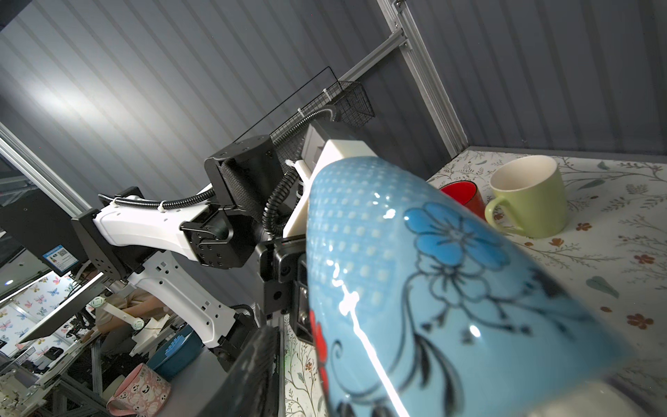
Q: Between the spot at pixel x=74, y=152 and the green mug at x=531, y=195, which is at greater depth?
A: spot at pixel x=74, y=152
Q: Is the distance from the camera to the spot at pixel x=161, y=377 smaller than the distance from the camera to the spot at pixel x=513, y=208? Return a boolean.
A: False
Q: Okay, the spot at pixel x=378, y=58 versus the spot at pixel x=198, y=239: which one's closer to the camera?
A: spot at pixel x=198, y=239
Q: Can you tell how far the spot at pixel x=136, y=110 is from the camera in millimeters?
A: 632
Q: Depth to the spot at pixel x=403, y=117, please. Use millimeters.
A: 747
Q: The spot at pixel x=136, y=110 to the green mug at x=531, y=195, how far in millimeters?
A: 882
